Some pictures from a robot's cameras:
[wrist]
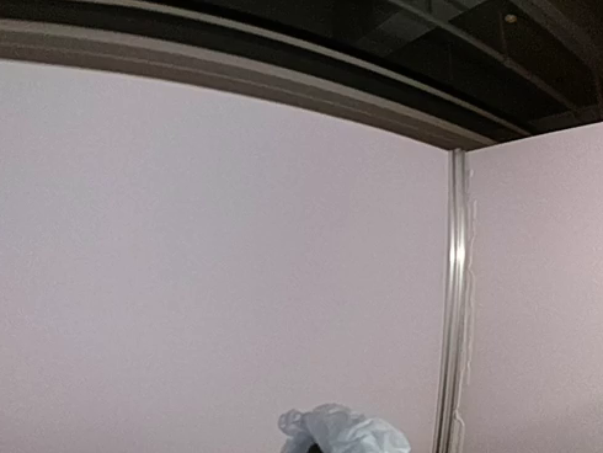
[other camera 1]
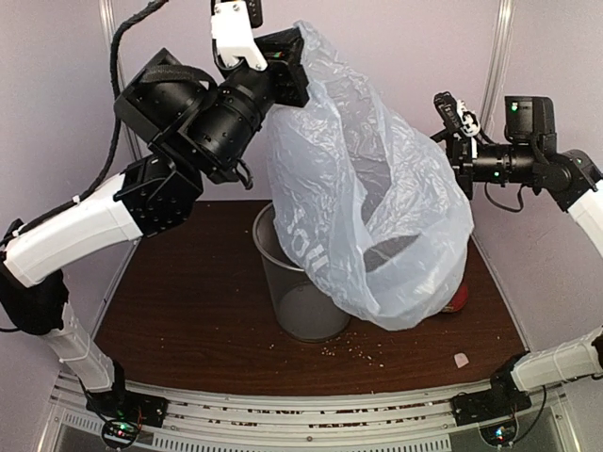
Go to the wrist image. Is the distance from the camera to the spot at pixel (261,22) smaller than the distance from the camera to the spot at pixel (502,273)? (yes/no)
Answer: No
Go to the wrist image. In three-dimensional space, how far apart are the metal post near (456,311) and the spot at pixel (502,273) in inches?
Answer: Straight line: 5.3 inches.
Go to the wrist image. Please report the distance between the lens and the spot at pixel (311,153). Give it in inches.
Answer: Looks like 27.9 inches.
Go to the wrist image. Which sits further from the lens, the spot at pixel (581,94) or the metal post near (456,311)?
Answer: That would be the spot at pixel (581,94).
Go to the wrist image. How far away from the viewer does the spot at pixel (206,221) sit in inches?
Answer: I'd estimate 24.2 inches.
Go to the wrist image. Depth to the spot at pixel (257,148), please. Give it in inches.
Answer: Around 26.1 inches.
